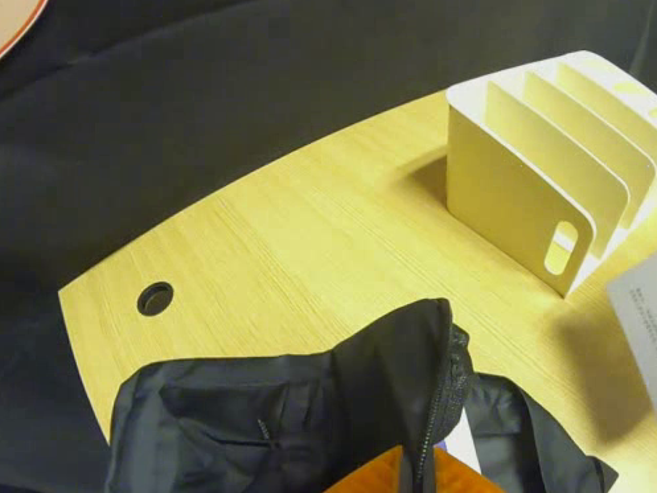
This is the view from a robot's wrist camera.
viewer distance to the black schoolbag at (243, 442) - 0.330 metres
point-to-point distance the wooden table at (311, 229)–the black schoolbag at (243, 442) - 0.341 metres
sensor-to-white bookshelf at (562, 150) distance - 0.426 metres
the wooden table at (311, 229) depth (from camera) - 0.587 metres
